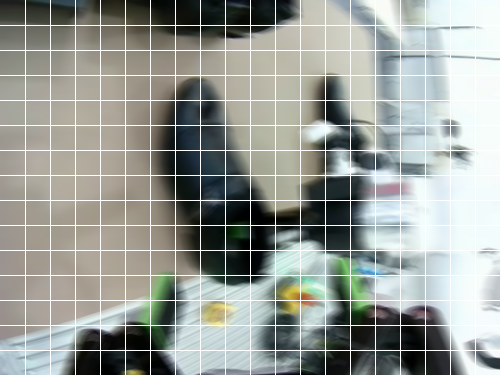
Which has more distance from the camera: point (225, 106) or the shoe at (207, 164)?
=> point (225, 106)
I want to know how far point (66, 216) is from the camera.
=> 27.8 cm
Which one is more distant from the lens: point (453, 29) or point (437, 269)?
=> point (453, 29)
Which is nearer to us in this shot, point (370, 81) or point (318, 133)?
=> point (318, 133)
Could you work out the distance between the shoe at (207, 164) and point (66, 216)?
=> 18.0 cm
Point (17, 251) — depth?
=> 23.5 cm
